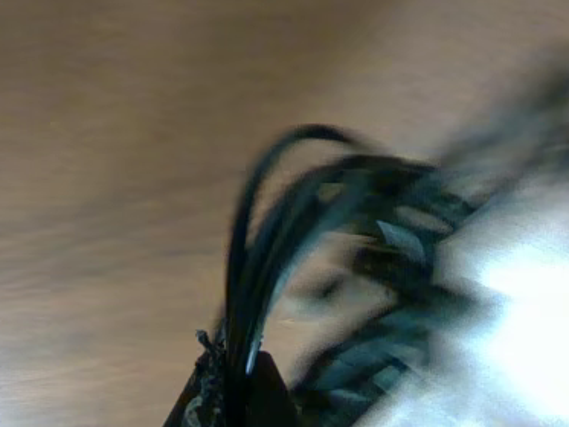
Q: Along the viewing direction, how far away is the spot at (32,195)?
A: 292 millimetres.
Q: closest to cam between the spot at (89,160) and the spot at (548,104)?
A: The spot at (89,160).
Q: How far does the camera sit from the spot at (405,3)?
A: 321 millimetres.
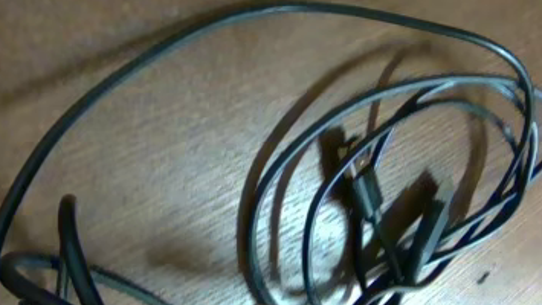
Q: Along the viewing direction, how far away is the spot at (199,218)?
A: 167 millimetres.
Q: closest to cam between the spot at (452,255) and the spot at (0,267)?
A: The spot at (0,267).
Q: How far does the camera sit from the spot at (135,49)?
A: 148 millimetres.
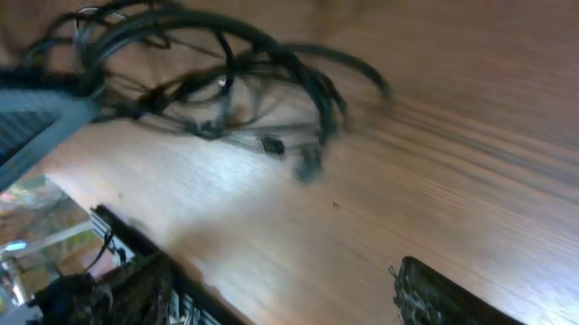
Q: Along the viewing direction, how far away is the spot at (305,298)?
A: 323 millimetres.
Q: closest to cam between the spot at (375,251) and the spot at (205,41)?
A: The spot at (375,251).
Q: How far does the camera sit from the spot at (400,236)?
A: 237 millimetres.
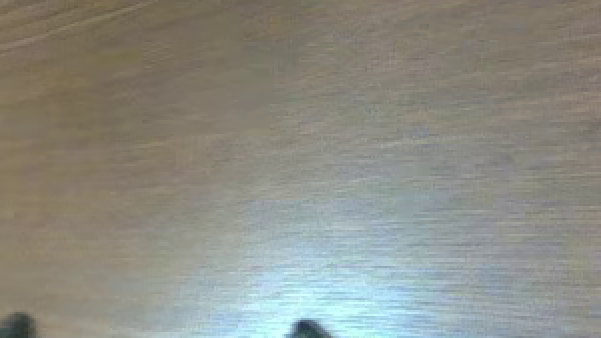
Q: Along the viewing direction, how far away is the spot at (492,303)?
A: 198 millimetres.
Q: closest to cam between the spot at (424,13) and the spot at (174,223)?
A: The spot at (424,13).
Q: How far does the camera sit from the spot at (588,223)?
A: 177 millimetres.
